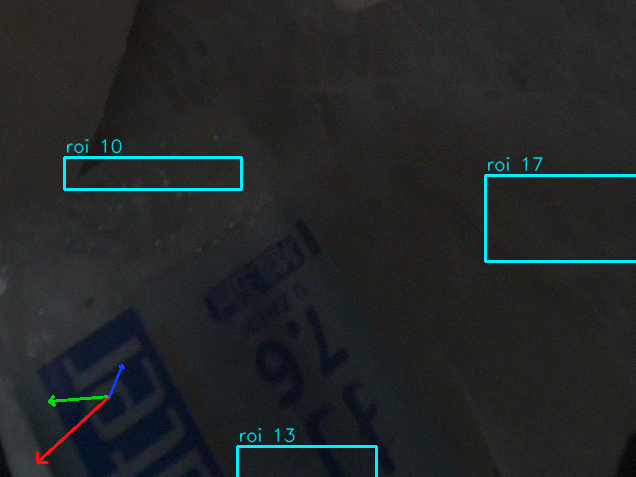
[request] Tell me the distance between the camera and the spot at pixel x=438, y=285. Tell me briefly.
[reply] About 15.4 cm from the camera.
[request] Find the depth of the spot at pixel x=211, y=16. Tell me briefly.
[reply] Somewhere near 15.2 cm.
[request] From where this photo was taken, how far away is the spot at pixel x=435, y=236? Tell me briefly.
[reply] Somewhere near 15.4 cm.
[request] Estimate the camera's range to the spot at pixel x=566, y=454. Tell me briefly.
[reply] Around 15.4 cm.
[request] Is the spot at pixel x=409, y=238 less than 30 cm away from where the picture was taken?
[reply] Yes.
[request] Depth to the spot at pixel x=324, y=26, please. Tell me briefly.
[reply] 15.4 cm from the camera.
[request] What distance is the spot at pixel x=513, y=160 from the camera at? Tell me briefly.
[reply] It's 15.5 cm away.
